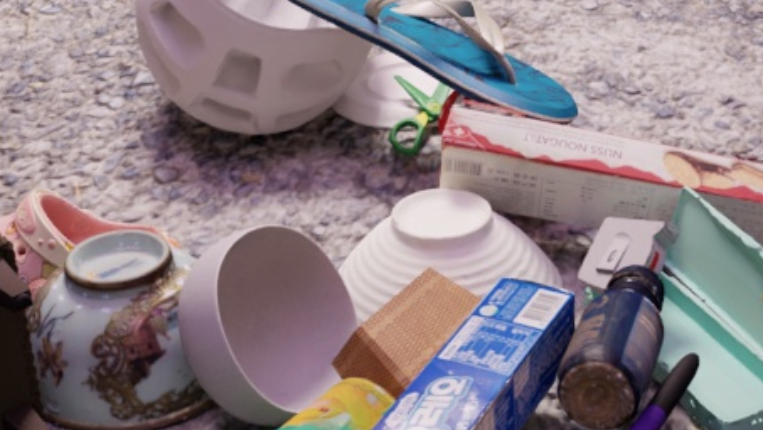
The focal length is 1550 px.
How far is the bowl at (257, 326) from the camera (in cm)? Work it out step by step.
Opposite edges: (268, 225), (268, 427)
True span ~ 13.5 cm
Apparent span = 427 - 225 = 202 px
Depth = focal length * true span / apparent span = 1550 * 13.5 / 202 = 103.6 cm
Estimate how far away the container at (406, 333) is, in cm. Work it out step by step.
Opposite edges: (440, 273), (345, 379)
True span ~ 9.5 cm
Apparent span = sqrt((440 - 345)**2 + (379 - 273)**2) = 142 px
Depth = focal length * true span / apparent span = 1550 * 9.5 / 142 = 103.7 cm
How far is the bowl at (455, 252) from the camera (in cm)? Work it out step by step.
Opposite edges: (340, 275), (534, 241)
True span ~ 14.6 cm
Apparent span = sqrt((534 - 340)**2 + (275 - 241)**2) = 197 px
Depth = focal length * true span / apparent span = 1550 * 14.6 / 197 = 114.9 cm
